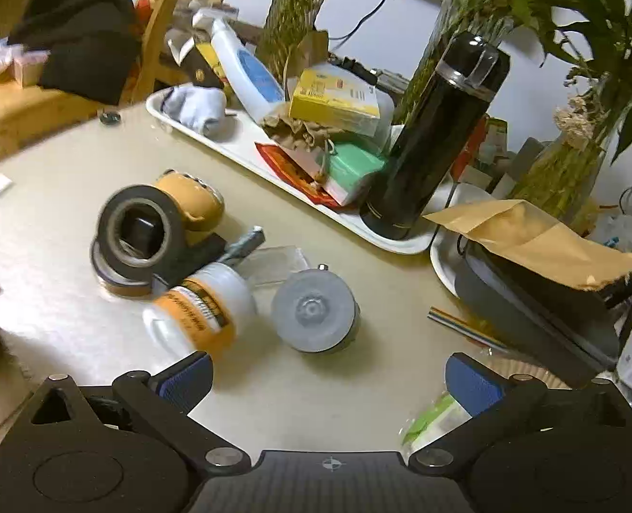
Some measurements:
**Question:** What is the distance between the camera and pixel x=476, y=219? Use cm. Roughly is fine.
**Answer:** About 32cm.

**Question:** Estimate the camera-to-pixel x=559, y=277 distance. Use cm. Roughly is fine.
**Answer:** About 22cm.

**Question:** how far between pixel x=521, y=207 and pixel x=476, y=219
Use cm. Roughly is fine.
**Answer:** About 6cm.

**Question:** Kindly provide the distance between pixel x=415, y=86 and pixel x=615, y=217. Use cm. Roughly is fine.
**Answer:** About 39cm.

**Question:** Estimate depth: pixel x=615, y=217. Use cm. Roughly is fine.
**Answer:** About 44cm.

